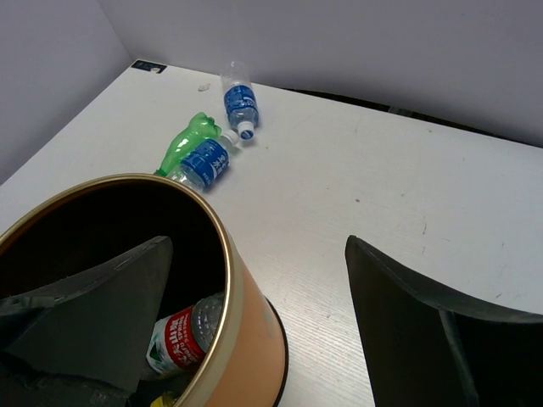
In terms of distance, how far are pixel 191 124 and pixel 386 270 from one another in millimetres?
592

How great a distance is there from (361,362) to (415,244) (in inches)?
7.46

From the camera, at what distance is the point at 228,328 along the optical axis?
0.213 metres

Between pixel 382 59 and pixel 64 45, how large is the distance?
0.714m

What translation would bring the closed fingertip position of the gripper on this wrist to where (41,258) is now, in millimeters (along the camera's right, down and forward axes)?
(-208, 30, 156)

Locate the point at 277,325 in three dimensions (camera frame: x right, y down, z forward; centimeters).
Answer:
(0.8, 15.1, 42.9)

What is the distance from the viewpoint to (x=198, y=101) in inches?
29.95

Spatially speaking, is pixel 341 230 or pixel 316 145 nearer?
pixel 341 230

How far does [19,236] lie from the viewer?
0.286 m

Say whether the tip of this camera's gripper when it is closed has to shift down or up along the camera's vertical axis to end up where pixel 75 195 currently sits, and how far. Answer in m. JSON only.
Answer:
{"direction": "up", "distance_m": 0.029}

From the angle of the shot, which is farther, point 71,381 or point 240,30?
point 240,30

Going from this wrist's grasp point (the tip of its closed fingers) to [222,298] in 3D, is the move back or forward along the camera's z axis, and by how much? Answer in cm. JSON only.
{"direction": "forward", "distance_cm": 17.3}

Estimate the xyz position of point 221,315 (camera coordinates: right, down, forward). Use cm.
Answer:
(-3.2, 6.9, 21.4)

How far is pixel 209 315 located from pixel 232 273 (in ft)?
0.347

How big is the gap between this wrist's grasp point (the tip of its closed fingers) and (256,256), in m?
0.380

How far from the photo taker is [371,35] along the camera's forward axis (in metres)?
0.573

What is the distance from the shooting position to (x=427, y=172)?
1.833 feet

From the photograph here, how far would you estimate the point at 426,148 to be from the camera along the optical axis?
0.586m

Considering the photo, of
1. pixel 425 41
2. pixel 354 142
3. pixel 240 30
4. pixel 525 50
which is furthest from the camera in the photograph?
pixel 240 30

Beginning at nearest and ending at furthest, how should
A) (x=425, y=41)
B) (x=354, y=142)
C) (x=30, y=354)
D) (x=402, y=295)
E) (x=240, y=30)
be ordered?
(x=30, y=354) → (x=402, y=295) → (x=425, y=41) → (x=354, y=142) → (x=240, y=30)

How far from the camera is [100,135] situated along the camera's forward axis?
2.468 ft

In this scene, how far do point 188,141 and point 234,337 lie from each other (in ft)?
1.556

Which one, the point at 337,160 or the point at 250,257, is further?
the point at 337,160

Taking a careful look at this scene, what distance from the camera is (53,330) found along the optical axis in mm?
67

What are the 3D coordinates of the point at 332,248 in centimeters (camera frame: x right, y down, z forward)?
(9.3, 6.1, 51.2)

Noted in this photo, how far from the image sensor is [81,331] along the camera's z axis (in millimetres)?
78

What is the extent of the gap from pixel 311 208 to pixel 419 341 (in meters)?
0.478
